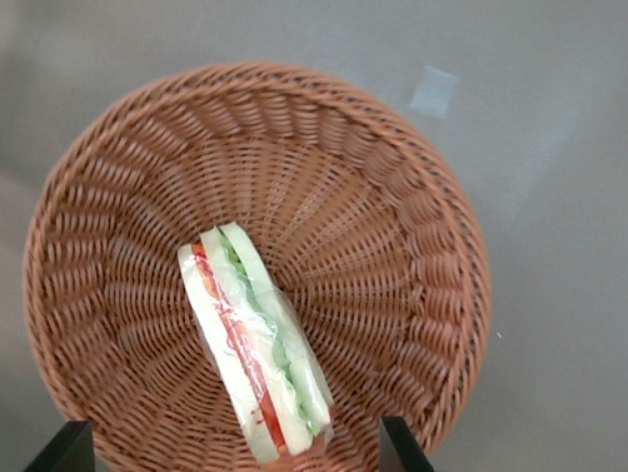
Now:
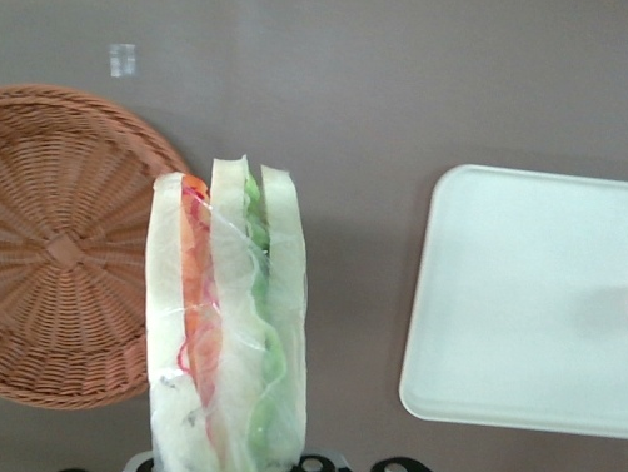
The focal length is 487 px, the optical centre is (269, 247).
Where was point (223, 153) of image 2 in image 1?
[500, 257]
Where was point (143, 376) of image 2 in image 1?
out of view
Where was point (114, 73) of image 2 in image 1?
[414, 102]
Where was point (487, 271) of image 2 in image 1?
out of view
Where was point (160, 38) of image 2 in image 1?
[493, 86]
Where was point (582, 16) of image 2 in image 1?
out of view
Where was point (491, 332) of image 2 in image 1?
out of view
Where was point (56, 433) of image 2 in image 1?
out of view
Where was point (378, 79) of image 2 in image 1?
out of view
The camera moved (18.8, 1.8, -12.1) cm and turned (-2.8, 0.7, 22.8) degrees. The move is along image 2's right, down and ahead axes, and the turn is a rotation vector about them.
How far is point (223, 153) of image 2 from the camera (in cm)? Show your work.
Same point in image 1: (500, 257)
Lens distortion: small
With the camera's turn undone = (500, 257) rotated by (2.8, -0.7, -22.8) degrees = (475, 145)
Disparity in x = 475 - 223 = 252 px
Pixels from centre = 475 - 269 = 206 px
Depth = (focal length · move right - pixels from centre · move ahead) / disparity = (487 · 18.8 - 206 · (-12.1)) / 252 = (9155.6 - (-2492.6)) / 252 = 11648.2 / 252 = 46.2 cm
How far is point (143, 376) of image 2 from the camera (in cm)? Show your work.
Same point in image 1: out of view, so can't triangulate
Estimated depth ≈ 45.0 cm
